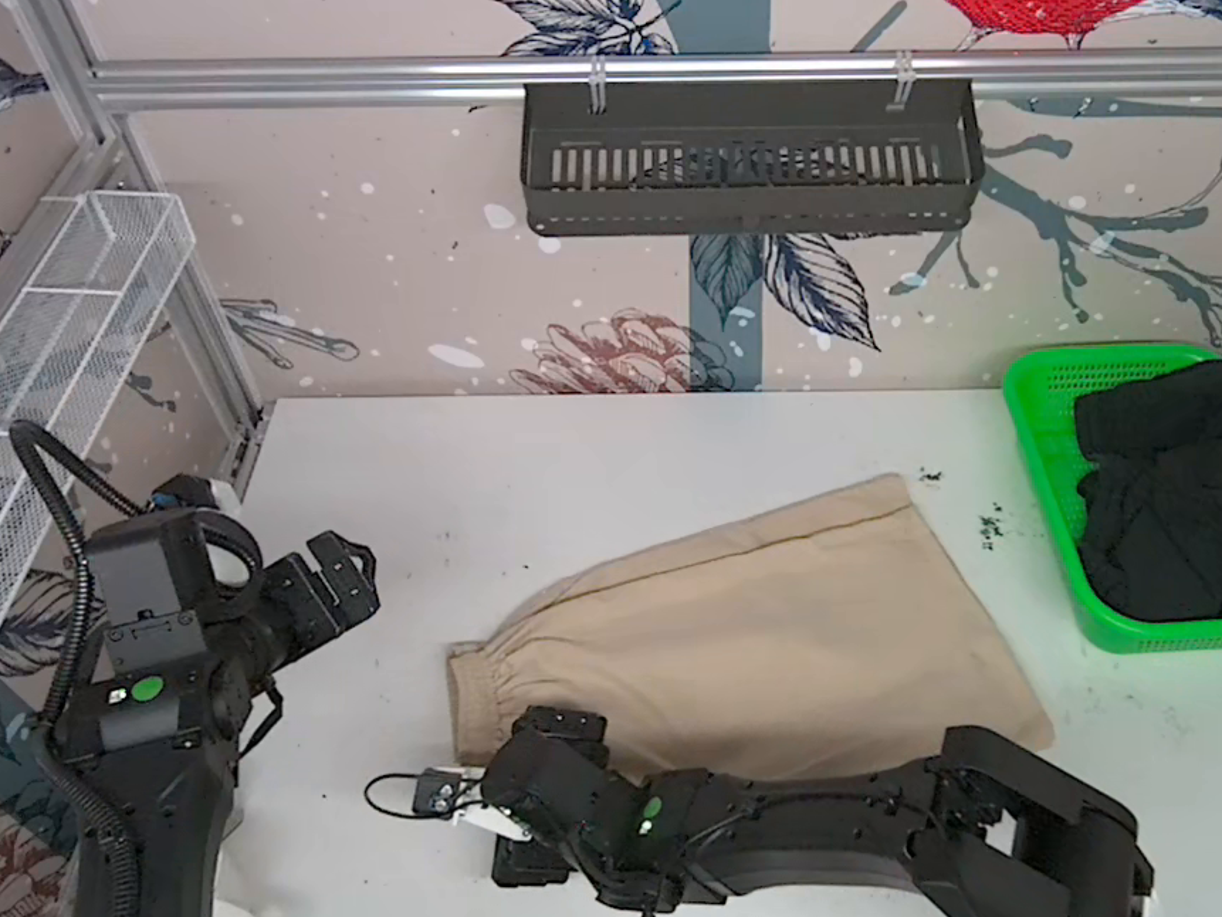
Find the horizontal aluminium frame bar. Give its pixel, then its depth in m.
(548, 78), 0.927 m
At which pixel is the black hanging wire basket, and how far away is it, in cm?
(643, 156), 95.3 cm
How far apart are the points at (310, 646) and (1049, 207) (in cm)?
84.5
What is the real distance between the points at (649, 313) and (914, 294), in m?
0.302
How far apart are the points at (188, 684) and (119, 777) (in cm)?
5.6
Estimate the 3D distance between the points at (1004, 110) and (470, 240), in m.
0.559
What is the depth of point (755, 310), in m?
1.184
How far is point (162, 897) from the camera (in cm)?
45.7
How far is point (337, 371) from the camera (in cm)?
122.7
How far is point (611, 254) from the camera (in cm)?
112.4
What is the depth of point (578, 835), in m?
0.673
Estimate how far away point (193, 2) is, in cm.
90.8
